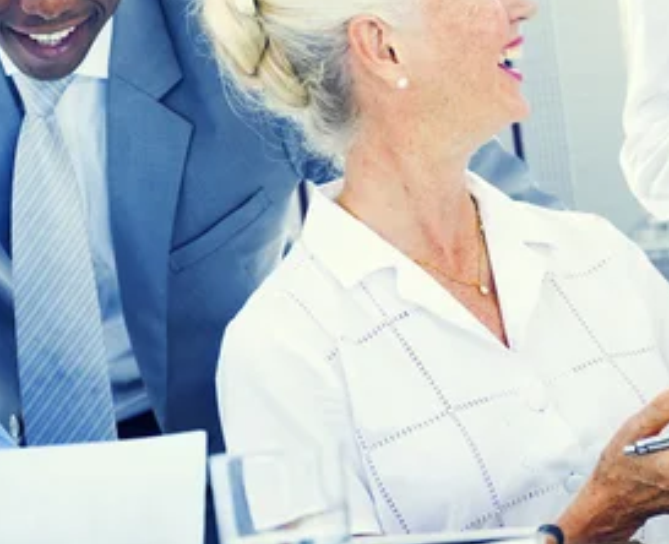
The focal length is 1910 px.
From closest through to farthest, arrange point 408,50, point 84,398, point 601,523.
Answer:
point 601,523 < point 408,50 < point 84,398

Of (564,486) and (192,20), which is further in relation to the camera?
(192,20)

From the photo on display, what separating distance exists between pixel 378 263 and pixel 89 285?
0.99 meters

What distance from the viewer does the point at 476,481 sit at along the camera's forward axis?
2.02 metres

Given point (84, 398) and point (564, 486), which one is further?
point (84, 398)

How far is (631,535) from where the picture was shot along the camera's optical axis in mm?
1835

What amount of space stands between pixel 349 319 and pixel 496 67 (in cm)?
36

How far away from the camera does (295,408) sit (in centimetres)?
202

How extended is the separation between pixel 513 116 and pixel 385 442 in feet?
1.43

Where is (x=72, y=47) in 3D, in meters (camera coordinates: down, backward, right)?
(-0.36, -3.06, -0.41)

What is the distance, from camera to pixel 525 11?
7.38ft

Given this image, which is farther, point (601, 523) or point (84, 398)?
point (84, 398)

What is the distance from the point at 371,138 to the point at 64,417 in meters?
0.98

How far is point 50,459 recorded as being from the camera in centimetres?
159

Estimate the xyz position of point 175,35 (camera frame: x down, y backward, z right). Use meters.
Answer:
(-0.38, -3.09, -0.26)

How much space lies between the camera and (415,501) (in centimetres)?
203

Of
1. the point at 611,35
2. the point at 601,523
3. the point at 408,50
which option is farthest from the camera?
the point at 611,35

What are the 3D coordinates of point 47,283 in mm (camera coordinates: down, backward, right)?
(17, -3023, -447)

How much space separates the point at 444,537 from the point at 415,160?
2.12 ft

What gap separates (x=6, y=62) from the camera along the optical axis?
3.07m

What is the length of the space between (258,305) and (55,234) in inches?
38.3

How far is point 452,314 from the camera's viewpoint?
209 cm

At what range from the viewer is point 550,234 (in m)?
2.24
